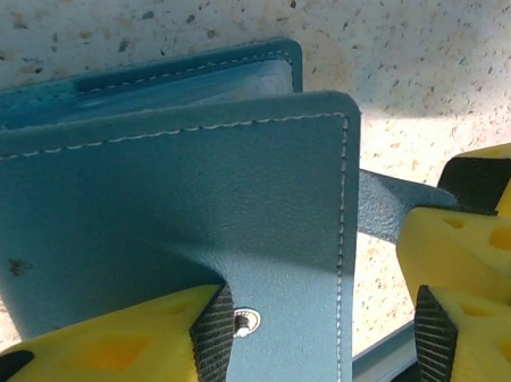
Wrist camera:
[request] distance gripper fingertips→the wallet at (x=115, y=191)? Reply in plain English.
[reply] 4.8cm away.
